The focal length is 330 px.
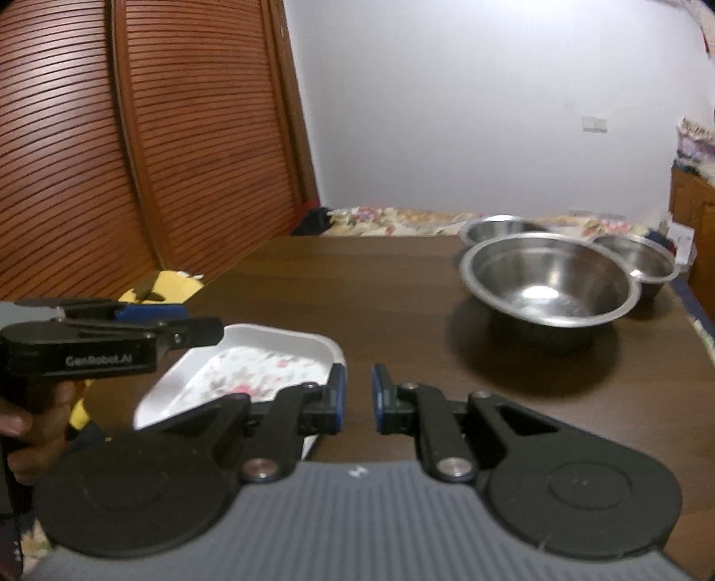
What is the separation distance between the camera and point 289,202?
1.30 m

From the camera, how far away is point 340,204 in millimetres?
2376

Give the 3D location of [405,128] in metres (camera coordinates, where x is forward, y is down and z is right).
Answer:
(1.904, -1.047, 0.280)

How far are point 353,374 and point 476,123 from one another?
1936 millimetres

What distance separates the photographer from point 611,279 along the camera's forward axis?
0.26m

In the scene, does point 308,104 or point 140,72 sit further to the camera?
point 308,104

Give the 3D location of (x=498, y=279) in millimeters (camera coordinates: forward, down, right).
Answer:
(318, -14, 141)

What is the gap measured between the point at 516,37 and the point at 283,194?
1629mm

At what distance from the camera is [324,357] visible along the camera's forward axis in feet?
0.87

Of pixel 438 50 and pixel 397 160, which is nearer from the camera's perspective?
pixel 438 50

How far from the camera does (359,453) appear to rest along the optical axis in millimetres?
203

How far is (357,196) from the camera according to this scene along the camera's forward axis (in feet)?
7.53

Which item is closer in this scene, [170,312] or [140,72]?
[170,312]

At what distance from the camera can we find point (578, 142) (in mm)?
1492

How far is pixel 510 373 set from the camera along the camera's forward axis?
24.3 centimetres

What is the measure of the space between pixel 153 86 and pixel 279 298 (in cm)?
77.4

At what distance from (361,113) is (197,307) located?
6.441 feet

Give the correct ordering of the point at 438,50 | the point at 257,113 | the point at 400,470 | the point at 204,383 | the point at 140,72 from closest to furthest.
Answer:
the point at 400,470, the point at 204,383, the point at 140,72, the point at 257,113, the point at 438,50

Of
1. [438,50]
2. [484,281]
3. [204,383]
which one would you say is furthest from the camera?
[438,50]

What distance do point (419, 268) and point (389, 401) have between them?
338 mm

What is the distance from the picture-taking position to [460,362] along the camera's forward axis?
26.6 cm

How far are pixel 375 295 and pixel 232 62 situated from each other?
1052 millimetres

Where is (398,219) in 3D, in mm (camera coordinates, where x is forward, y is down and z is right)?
(1375, -312, 157)
